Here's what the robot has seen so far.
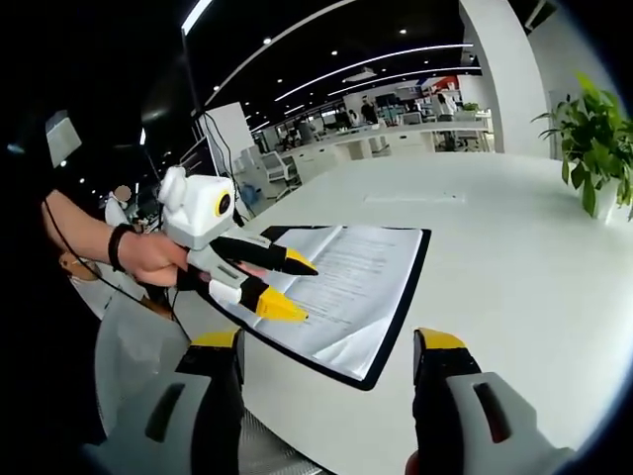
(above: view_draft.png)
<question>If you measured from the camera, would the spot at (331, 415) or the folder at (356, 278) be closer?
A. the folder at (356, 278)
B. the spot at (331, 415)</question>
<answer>B</answer>
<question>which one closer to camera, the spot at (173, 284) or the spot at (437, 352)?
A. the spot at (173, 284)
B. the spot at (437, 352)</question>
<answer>B</answer>
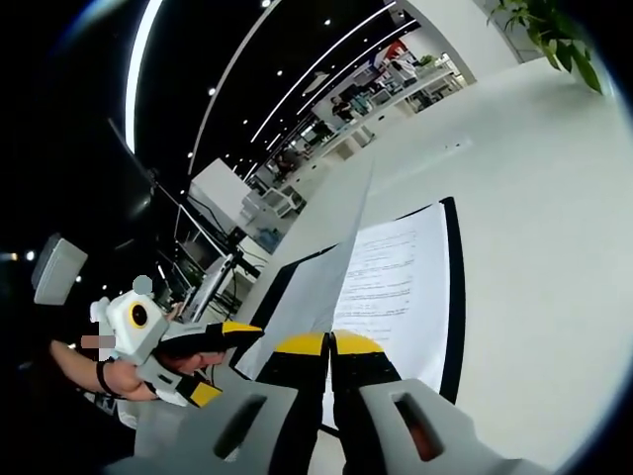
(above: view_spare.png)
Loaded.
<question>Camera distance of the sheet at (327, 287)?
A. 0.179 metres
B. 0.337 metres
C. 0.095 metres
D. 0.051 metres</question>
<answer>B</answer>
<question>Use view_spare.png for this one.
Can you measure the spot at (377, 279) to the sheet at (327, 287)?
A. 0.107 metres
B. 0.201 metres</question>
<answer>A</answer>
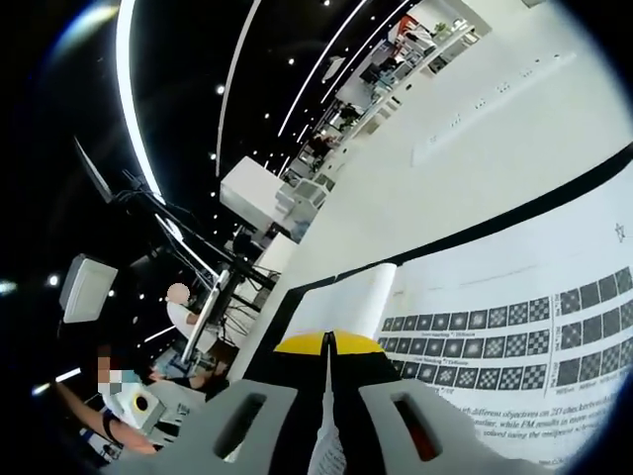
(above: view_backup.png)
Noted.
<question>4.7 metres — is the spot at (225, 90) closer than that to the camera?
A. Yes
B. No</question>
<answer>A</answer>
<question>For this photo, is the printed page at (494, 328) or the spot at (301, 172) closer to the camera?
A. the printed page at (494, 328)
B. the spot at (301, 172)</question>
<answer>A</answer>
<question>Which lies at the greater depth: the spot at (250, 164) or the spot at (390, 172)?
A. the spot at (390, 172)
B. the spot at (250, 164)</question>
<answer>B</answer>
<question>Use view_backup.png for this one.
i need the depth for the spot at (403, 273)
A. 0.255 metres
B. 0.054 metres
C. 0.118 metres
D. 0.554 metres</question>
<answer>C</answer>
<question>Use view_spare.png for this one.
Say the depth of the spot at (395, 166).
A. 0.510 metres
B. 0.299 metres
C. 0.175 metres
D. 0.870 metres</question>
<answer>A</answer>
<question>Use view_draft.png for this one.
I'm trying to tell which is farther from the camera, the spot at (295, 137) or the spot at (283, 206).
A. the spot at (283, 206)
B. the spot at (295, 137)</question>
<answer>B</answer>
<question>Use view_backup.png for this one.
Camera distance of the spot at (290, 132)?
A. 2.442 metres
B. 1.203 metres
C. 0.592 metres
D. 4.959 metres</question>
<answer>D</answer>
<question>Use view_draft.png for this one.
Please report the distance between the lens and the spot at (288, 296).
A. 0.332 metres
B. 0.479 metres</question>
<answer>A</answer>
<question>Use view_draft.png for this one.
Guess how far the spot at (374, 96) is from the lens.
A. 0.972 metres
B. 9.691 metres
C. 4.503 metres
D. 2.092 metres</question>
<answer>C</answer>
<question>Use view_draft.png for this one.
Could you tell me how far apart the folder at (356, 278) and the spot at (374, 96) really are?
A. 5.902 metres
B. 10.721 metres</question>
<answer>A</answer>
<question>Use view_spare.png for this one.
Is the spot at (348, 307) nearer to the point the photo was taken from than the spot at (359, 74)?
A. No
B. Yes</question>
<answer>B</answer>
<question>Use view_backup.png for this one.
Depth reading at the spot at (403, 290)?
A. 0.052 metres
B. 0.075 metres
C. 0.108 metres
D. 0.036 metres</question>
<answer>C</answer>
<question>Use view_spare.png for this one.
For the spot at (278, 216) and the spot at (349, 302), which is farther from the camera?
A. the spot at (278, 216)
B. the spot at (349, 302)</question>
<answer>A</answer>
